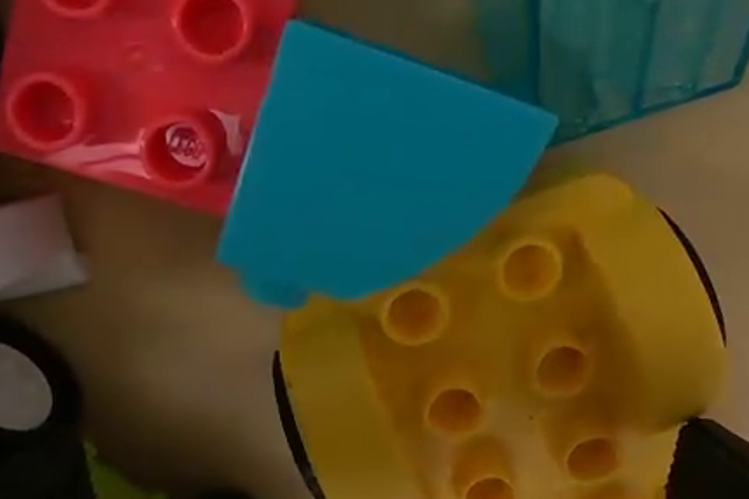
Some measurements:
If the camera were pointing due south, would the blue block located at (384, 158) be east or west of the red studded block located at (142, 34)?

West

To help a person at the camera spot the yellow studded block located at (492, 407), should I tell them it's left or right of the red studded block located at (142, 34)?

Right

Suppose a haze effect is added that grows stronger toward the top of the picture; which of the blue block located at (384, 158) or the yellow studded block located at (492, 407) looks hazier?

The blue block

